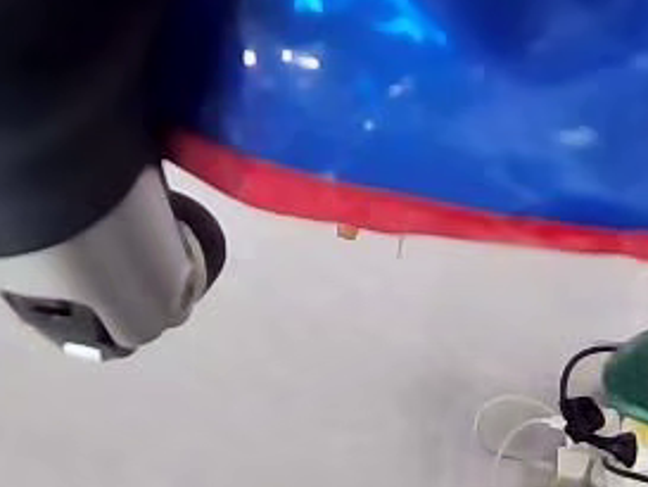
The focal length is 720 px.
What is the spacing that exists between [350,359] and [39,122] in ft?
2.995

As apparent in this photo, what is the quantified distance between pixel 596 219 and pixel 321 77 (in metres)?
0.028

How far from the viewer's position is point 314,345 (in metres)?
0.950

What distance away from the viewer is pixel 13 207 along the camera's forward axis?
0.066m

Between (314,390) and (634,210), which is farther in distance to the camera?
(314,390)

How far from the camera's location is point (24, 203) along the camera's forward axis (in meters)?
0.066

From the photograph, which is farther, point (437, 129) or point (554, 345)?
point (554, 345)

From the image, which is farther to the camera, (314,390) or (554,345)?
(314,390)

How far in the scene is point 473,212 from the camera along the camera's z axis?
73mm

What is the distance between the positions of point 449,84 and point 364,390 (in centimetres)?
96.3

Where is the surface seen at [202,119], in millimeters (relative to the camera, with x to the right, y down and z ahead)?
(-13, -13, 75)

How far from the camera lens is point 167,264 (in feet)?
0.291

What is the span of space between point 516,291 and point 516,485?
0.457 metres

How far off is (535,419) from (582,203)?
937mm

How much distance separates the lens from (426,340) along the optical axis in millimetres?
885

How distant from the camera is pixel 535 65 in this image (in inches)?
2.52

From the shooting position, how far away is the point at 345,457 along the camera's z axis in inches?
46.48

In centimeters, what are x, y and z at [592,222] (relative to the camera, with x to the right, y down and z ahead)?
(2.4, -0.2, 6.9)

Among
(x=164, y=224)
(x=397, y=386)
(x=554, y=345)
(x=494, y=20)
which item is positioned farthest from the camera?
(x=397, y=386)

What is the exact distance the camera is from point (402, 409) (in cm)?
102.5

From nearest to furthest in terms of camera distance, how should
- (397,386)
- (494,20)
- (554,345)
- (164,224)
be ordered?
(494,20)
(164,224)
(554,345)
(397,386)

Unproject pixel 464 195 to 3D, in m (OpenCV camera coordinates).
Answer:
(0.013, -0.005, 0.072)

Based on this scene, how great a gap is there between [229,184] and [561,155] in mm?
34
